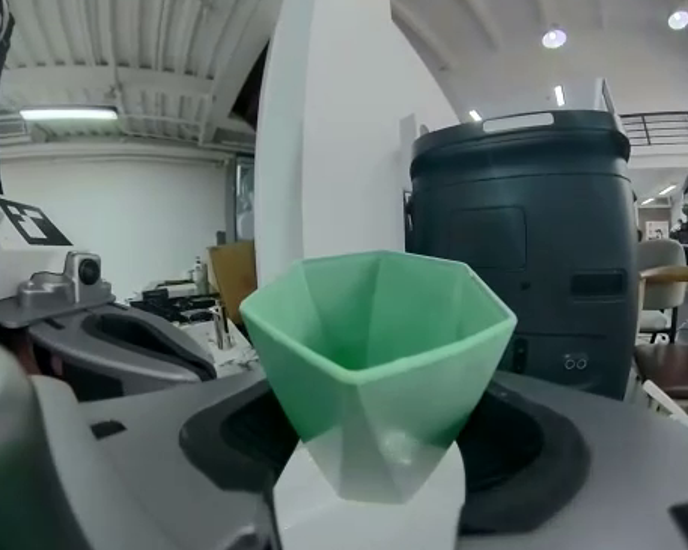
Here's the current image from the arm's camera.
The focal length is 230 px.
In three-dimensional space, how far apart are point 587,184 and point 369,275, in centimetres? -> 48.6cm
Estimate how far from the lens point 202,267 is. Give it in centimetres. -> 172.9cm
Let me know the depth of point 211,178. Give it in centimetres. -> 315.5cm
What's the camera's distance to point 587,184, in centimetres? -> 25.3cm
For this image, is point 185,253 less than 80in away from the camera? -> no
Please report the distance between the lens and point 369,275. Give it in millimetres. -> 93mm
